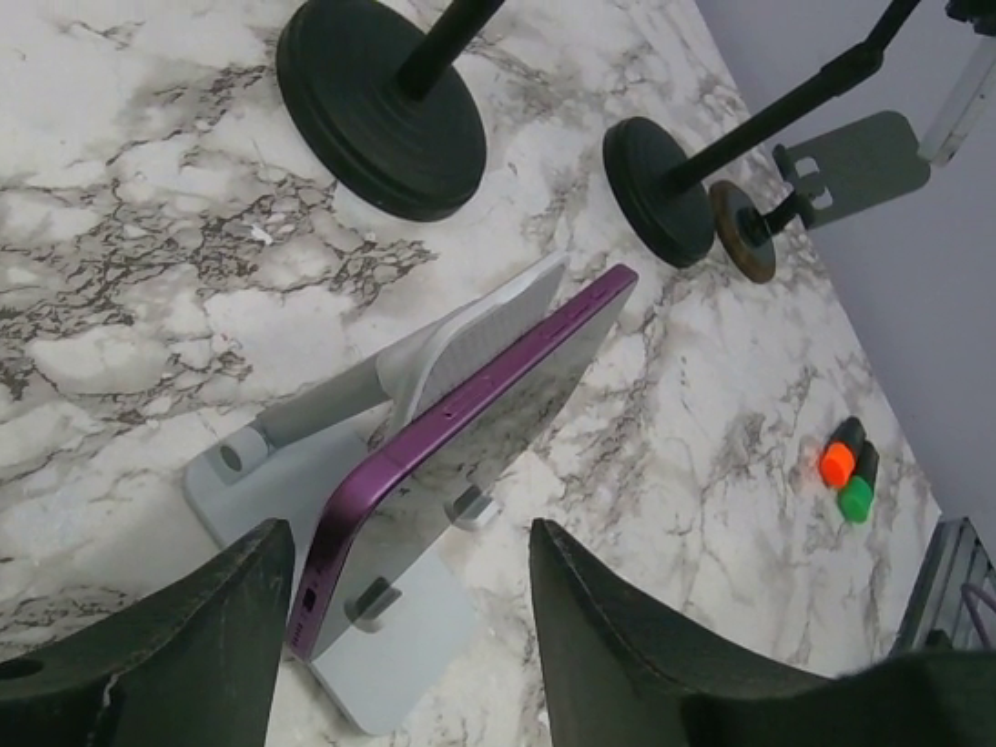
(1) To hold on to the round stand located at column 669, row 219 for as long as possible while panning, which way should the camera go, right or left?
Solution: right
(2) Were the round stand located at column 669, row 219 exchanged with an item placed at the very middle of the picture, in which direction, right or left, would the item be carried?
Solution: right
